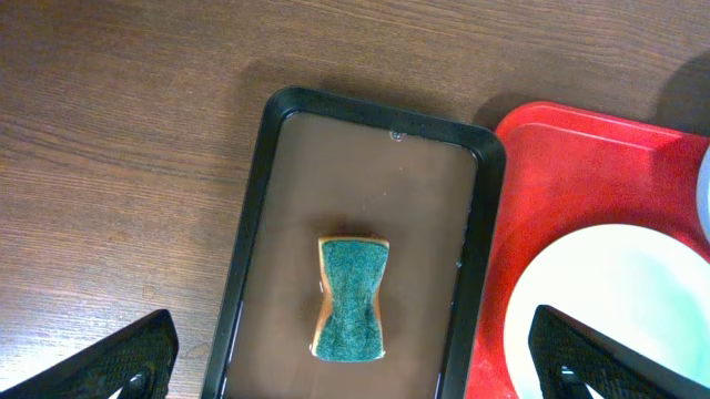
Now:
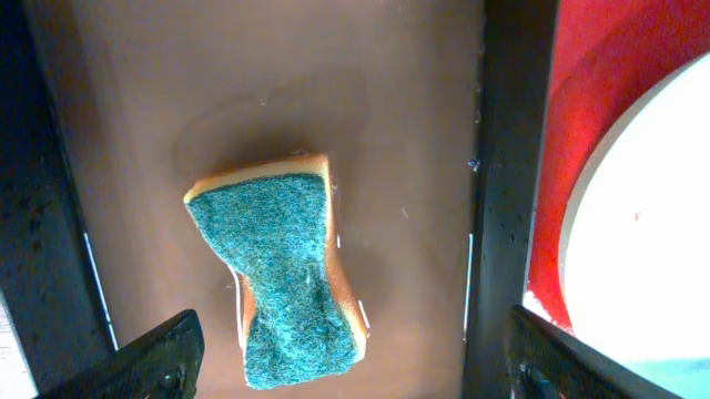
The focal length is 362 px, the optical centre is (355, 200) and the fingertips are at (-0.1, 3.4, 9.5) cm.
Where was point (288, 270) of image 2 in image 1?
[359, 290]
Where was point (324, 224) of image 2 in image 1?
[381, 272]
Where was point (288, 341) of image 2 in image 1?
[349, 331]
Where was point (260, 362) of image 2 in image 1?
[328, 341]
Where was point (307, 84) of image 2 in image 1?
[385, 207]
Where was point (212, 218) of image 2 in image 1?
[332, 253]
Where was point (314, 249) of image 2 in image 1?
[372, 284]
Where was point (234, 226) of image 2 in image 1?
[342, 260]
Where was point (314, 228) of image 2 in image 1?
[376, 272]
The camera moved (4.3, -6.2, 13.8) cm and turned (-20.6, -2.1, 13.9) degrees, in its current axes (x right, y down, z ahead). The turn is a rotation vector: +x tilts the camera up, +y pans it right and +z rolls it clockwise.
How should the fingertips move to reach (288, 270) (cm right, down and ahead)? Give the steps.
Same point in image 1: (359, 290)
Lens distortion: small
Without the rotation = (359, 290) rotated by (20.6, 2.1, -13.9) degrees = (377, 154)
Parallax in y = 154 − 270 = -116 px
Pixels from centre = 154 − 200 = -46 px
Depth = (focal length × move down − pixels from centre × move ahead) ÷ parallax = (362 × (-6.2) − (-46) × 13.8) ÷ (-116) = (-2244.4 − (-634.8)) ÷ (-116) = -1609.6 ÷ (-116) = 13.9 cm
Right of the camera = (x − centre x) × depth ÷ focal length = (288 − 355) × 13.9 ÷ 362 = -2.6 cm
Down from the camera = (y − centre y) × depth ÷ focal length = (270 − 200) × 13.9 ÷ 362 = 2.7 cm
From the fingertips = (right, down, depth) − fingertips = (-2.6, 2.7, 13.9) − (-0.1, 3.4, 9.5) = (-2.5, -0.7, 4.4) cm
Would closing now pinch that exact spot? no
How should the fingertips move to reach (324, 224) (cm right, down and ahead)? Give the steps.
Same point in image 1: (381, 272)
Lens distortion: small
Without the rotation = (381, 272) rotated by (20.6, 2.1, -13.9) degrees = (395, 132)
Parallax in y = 132 − 224 = -92 px
Pixels from centre = 132 − 200 = -68 px
Depth = (focal length × move down − pixels from centre × move ahead) ÷ parallax = (362 × (-6.2) − (-68) × 13.8) ÷ (-92) = (-2244.4 − (-938.4)) ÷ (-92) = -1306 ÷ (-92) = 14.2 cm
Right of the camera = (x − centre x) × depth ÷ focal length = (324 − 355) × 14.2 ÷ 362 = -1.2 cm
Down from the camera = (y − centre y) × depth ÷ focal length = (224 − 200) × 14.2 ÷ 362 = 0.9 cm
From the fingertips = (right, down, depth) − fingertips = (-1.2, 0.9, 14.2) − (-0.1, 3.4, 9.5) = (-1.1, -2.5, 4.7) cm
Would closing now pinch that exact spot? no
